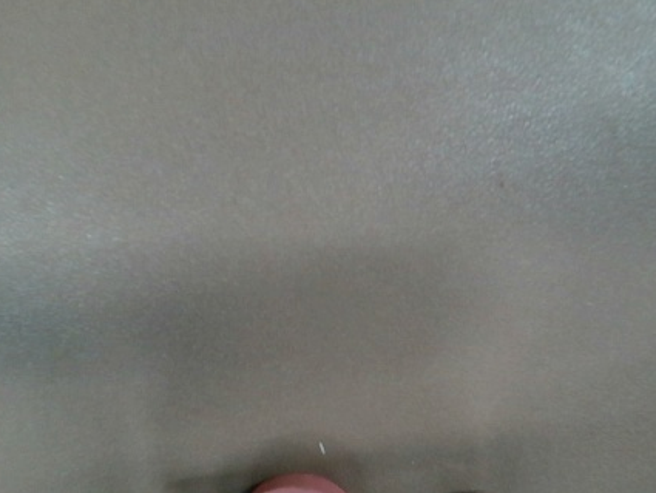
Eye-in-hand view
<question>Between the surface at (630, 343) and the surface at (590, 337), how far is it? No need to be exact.</question>
<answer>About 1 cm</answer>
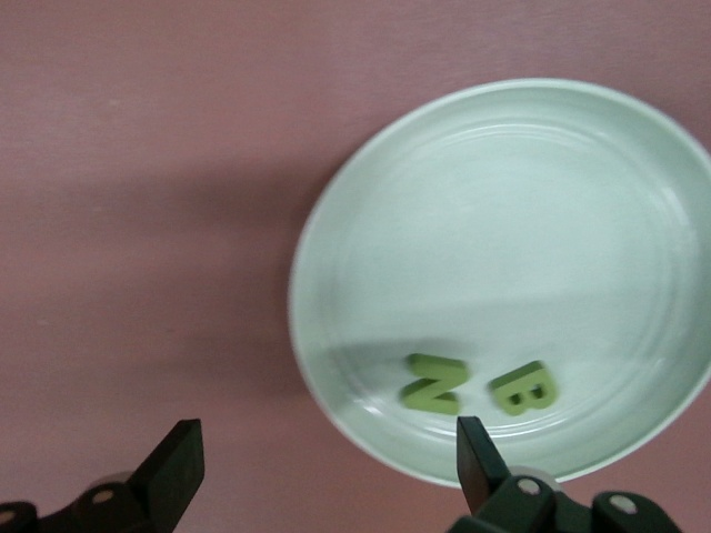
<question>Between the surface at (181, 359) and the surface at (130, 83), how far is it? No need to be exact.</question>
<answer>About 14 cm</answer>
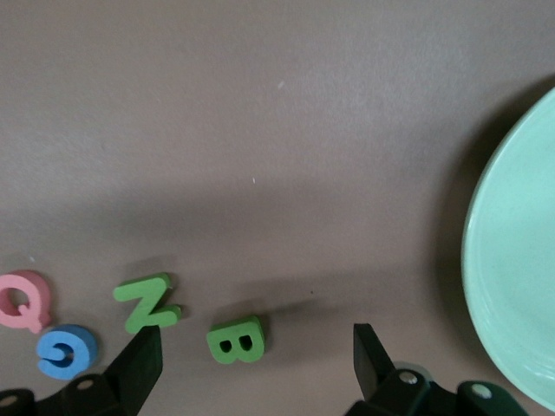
<question>Between the surface at (427, 18) and the surface at (534, 367), how far is it? No need to be exact.</question>
<answer>About 20 cm</answer>
